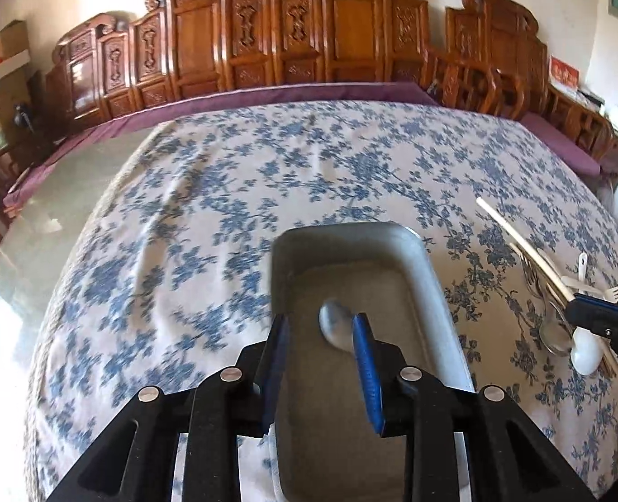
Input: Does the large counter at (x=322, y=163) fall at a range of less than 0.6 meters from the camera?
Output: yes
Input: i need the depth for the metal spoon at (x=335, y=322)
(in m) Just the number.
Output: 0.212
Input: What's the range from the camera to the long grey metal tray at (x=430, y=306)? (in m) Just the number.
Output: 0.199
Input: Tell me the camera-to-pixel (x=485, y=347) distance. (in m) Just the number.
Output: 0.202
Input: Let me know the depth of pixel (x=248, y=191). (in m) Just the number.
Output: 0.349
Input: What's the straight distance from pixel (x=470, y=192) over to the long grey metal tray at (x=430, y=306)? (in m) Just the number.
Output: 0.234
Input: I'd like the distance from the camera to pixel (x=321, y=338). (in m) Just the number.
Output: 0.218
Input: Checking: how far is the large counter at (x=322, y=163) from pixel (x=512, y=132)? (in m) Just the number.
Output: 0.548
